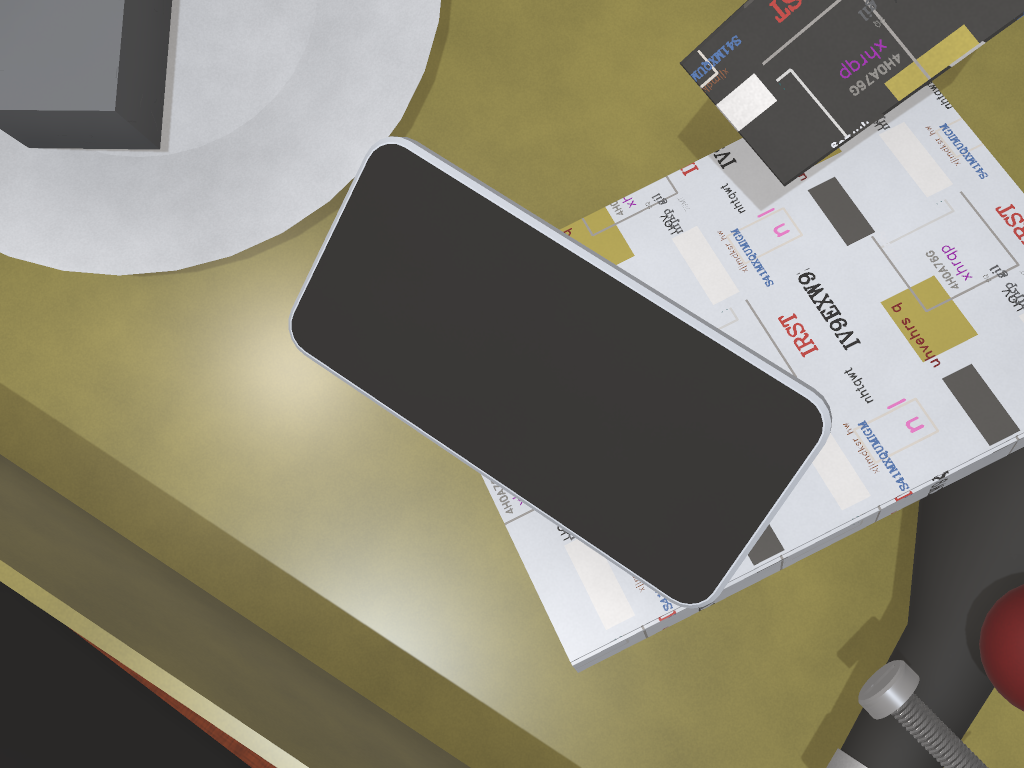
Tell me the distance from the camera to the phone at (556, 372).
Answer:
That's 12.6 in.
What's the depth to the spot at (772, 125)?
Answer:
Depth: 10.8 in.
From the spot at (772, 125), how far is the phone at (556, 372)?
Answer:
Best guess: 3.6 in.
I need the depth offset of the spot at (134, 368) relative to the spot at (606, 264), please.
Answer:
It's 4.1 in farther away.
